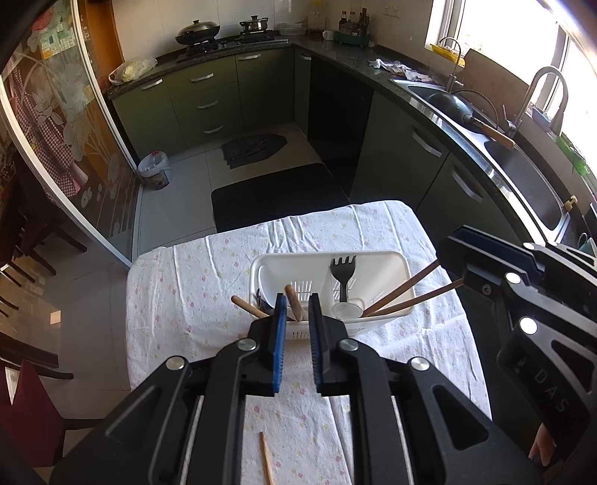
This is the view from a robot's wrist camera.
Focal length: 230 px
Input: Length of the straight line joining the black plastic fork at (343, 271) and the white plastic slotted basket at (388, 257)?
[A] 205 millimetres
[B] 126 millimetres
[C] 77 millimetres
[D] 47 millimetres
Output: [D]
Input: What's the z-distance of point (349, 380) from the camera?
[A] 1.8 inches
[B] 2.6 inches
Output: [B]
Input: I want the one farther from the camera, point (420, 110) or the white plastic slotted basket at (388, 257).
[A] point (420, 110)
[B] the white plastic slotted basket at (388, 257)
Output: [A]
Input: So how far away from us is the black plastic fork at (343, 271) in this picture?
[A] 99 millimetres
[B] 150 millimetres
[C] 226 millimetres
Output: [C]
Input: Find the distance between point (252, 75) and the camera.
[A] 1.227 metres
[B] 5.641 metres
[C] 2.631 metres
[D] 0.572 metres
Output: [A]
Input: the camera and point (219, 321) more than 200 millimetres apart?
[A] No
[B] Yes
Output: [B]
